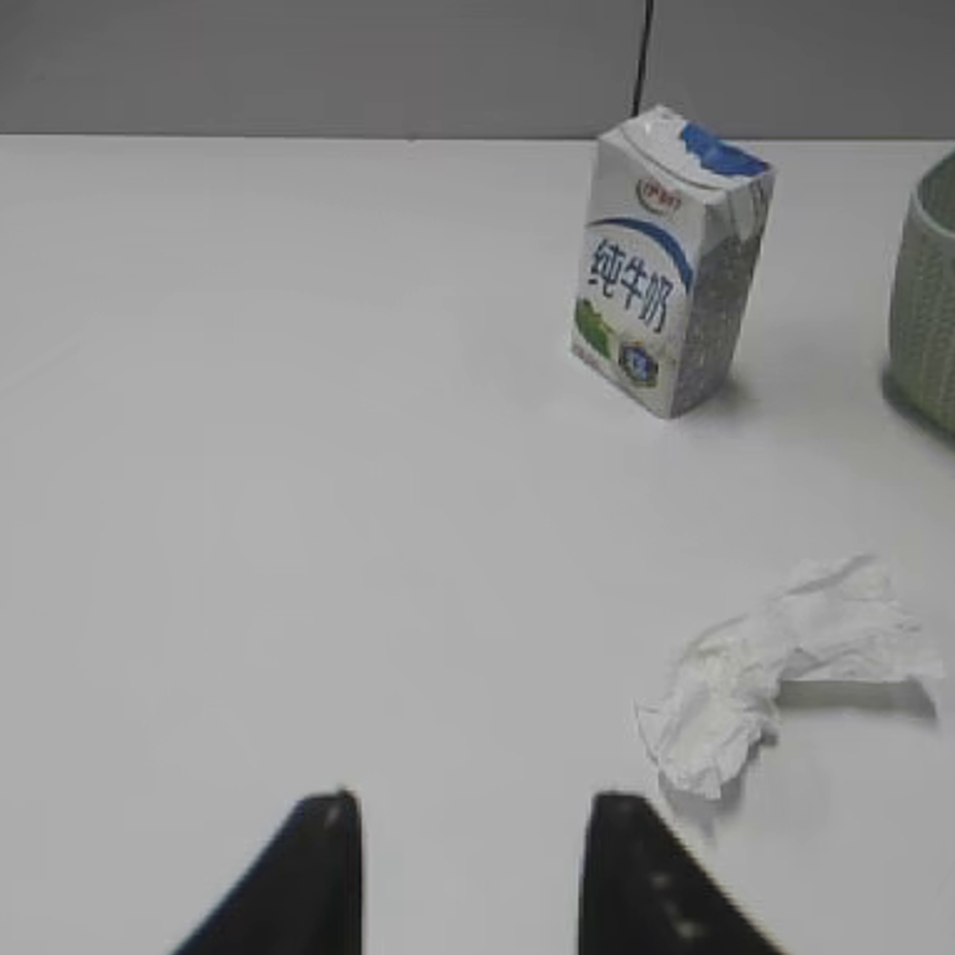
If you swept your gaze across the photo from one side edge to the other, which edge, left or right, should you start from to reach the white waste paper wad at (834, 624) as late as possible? left
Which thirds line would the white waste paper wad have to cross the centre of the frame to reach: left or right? left
